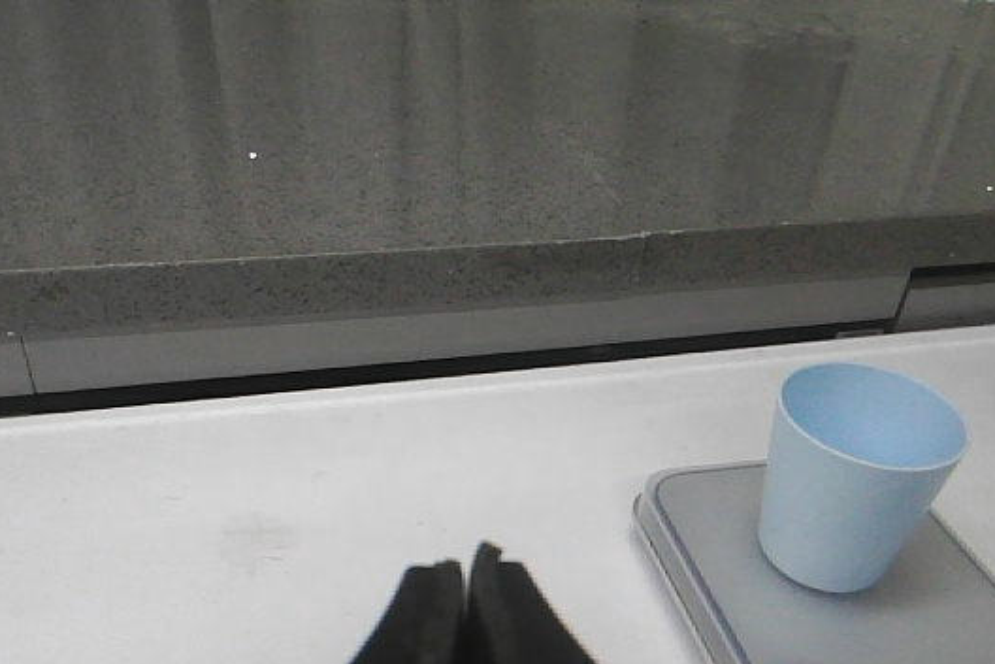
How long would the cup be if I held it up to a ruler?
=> 0.099 m.
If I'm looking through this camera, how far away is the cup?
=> 0.388 m.
